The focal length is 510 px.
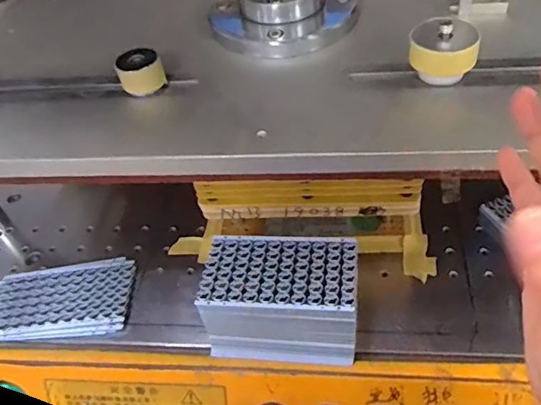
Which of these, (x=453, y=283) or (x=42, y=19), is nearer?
(x=453, y=283)

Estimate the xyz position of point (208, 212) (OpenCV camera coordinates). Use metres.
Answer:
(-0.057, 0.009, 0.472)

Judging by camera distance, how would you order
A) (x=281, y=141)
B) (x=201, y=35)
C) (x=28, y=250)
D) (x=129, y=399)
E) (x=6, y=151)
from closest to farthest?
(x=281, y=141), (x=6, y=151), (x=129, y=399), (x=201, y=35), (x=28, y=250)

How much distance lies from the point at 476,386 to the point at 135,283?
1.003 feet

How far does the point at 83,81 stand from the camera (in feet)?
1.466

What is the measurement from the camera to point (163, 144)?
14.50 inches

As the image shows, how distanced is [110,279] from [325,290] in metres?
0.218

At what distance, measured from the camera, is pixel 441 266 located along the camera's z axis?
448 mm

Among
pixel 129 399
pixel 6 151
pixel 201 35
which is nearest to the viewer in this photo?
pixel 6 151

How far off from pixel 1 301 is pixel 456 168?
41.2 centimetres

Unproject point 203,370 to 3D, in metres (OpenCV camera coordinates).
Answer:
(-0.054, 0.137, 0.414)

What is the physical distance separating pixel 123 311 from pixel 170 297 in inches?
1.66

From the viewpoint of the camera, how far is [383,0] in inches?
18.38

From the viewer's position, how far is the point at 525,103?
0.811 feet

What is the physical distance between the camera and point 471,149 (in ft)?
1.056

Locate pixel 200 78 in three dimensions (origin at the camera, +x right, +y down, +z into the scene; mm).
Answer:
(-59, -105, 428)

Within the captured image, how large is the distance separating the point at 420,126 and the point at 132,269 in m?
0.297

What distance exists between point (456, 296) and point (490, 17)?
241 mm

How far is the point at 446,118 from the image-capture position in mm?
347

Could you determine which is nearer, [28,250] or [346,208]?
[346,208]

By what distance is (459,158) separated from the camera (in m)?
0.324

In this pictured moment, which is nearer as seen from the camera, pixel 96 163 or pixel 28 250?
pixel 96 163

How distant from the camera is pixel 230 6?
0.469 metres
